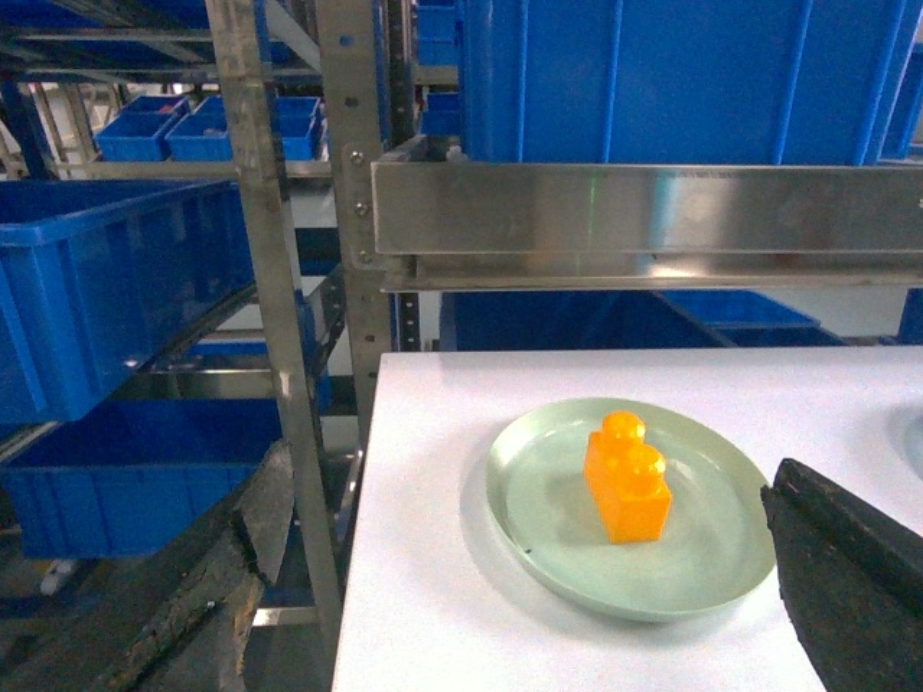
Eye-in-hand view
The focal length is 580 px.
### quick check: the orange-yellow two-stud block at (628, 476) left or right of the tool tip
Right

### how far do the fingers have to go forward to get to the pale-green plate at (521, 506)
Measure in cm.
About 18.3 cm

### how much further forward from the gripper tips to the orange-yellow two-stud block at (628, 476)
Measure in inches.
About 6.7 in

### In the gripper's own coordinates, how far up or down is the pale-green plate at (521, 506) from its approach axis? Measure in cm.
Down by 19.1 cm

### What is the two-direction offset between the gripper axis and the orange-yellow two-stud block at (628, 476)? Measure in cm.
Right by 8.1 cm, down by 15.6 cm

